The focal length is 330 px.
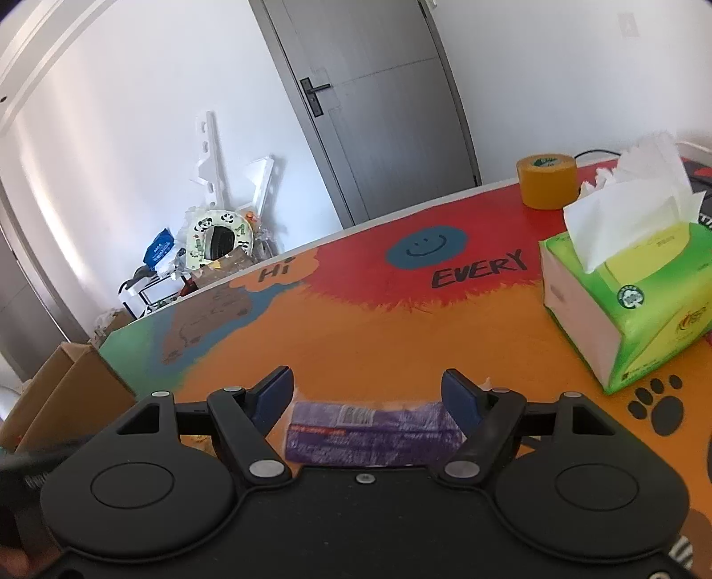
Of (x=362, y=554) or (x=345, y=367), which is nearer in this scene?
(x=362, y=554)

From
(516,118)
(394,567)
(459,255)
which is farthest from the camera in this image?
(516,118)

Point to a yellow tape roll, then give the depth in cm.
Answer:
(546, 181), 32.9 cm

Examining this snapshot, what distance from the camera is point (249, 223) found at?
5.248 ft

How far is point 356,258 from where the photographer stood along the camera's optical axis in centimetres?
40.4

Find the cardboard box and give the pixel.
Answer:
[58, 392]

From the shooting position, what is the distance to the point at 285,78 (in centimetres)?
145.8

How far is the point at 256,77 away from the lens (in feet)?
4.715

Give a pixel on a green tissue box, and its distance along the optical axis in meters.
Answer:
(632,285), 0.131 meters

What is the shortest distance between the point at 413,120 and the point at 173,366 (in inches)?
67.69

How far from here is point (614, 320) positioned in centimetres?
12.9

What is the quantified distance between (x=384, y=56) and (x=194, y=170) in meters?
1.245

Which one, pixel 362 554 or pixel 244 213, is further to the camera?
pixel 244 213

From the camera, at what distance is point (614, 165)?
38.0 cm

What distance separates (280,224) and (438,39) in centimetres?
140.6

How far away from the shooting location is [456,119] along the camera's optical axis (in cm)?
163.3

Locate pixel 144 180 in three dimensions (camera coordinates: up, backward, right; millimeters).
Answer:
(707, -1660, -1381)

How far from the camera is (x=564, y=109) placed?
729mm

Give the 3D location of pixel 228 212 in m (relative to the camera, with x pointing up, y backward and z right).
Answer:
(0.400, -1.504, -0.675)

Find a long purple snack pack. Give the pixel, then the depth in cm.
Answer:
(372, 432), 16.3 cm

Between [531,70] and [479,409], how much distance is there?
1.125m
